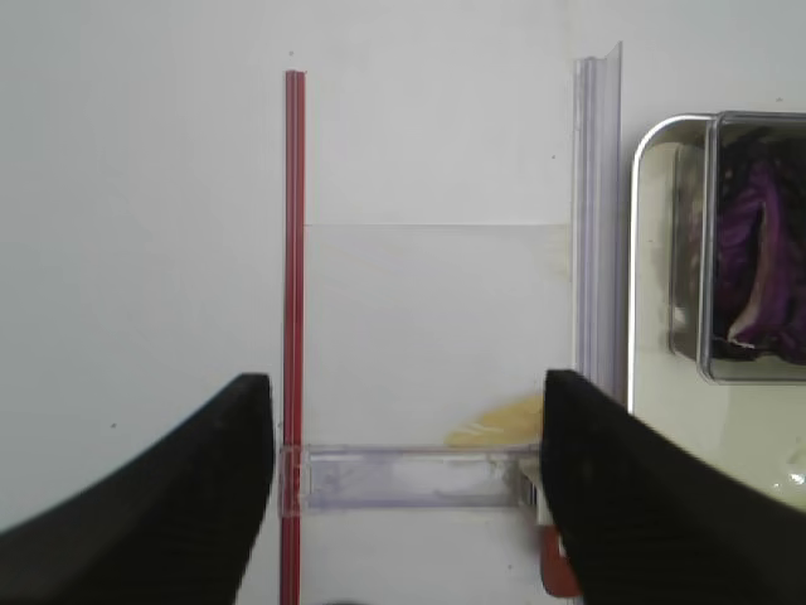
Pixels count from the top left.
The pale yellow scrap, left or right of the fingertips, and how much?
1) right: 6 centimeters
2) left: 6 centimeters
1)
Along the approach vector, what's the offset from the TCP to the pale yellow scrap?
1) 34 centimeters
2) 19 centimeters
2)
What's the image-vertical offset of the pale yellow scrap from the gripper's line in the wrist camera?
1) up: 14 centimeters
2) down: 14 centimeters
2)
